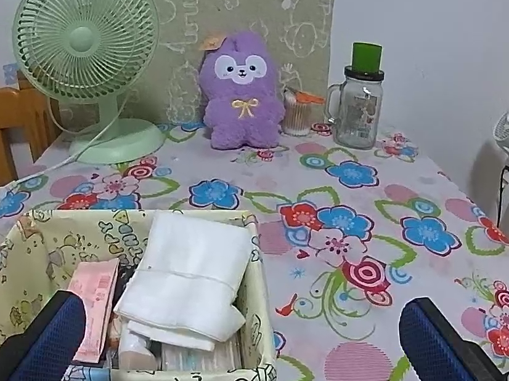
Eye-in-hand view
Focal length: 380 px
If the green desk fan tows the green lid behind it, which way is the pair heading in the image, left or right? Left
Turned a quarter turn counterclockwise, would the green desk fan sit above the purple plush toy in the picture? No
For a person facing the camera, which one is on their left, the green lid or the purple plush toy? The green lid
